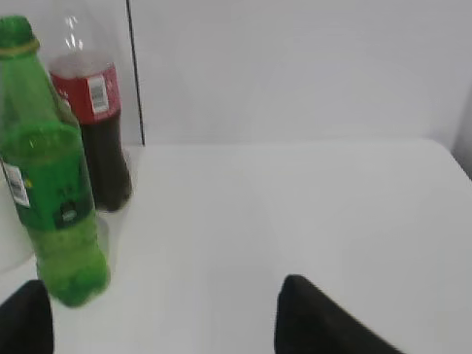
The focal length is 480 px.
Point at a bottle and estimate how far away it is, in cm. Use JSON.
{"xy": [38, 131], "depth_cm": 29.0}
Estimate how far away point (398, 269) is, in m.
0.425
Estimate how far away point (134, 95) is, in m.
0.556
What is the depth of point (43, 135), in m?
0.292
